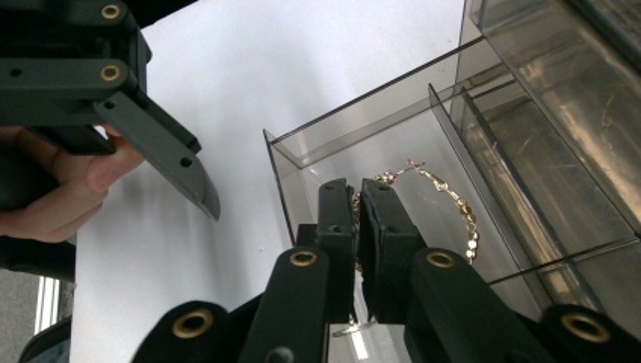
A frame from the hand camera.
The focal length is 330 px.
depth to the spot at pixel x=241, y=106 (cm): 22.4
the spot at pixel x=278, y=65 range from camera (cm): 22.7
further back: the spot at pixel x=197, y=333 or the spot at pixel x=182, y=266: spot at pixel x=182, y=266
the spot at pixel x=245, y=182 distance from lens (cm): 19.9
